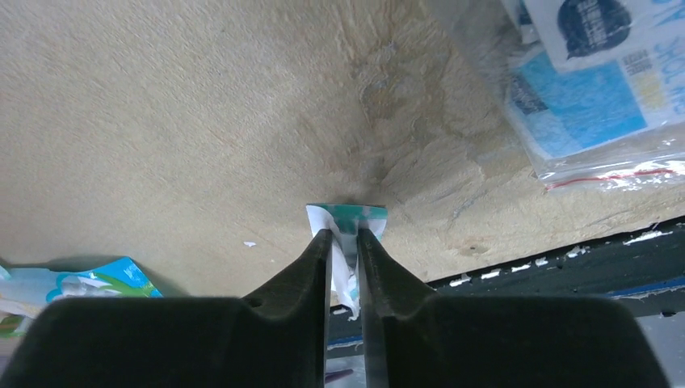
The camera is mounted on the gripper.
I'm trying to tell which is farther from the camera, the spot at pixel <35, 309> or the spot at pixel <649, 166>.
the spot at pixel <35, 309>
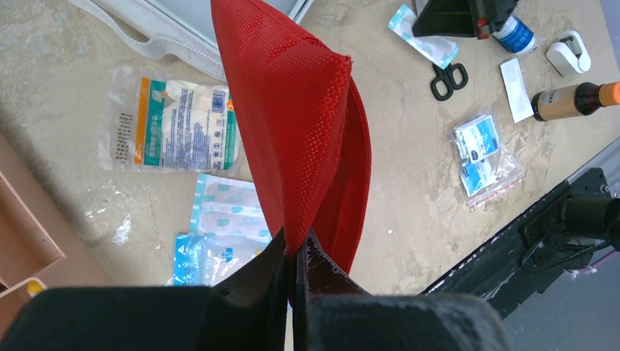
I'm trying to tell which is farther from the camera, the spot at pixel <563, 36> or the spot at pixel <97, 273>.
the spot at pixel <563, 36>
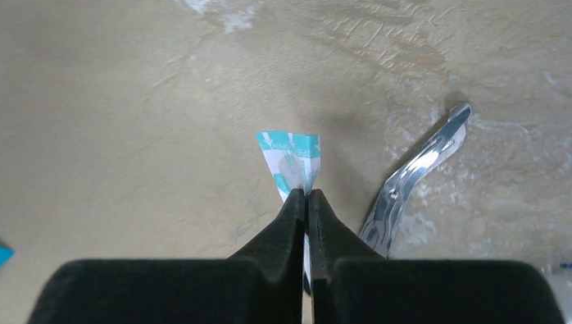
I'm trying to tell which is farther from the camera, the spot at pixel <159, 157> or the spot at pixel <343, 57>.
the spot at pixel <159, 157>
